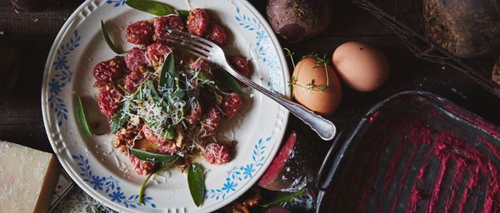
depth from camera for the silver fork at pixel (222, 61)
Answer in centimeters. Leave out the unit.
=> 83.9
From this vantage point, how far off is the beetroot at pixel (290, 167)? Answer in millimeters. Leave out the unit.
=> 820
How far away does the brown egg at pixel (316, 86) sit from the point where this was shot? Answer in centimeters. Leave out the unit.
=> 80.5
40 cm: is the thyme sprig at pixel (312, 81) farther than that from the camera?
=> yes
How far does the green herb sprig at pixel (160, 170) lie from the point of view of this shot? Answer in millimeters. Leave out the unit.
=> 859
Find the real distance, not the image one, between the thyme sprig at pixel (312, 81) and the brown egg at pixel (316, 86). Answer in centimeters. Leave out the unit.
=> 0.6
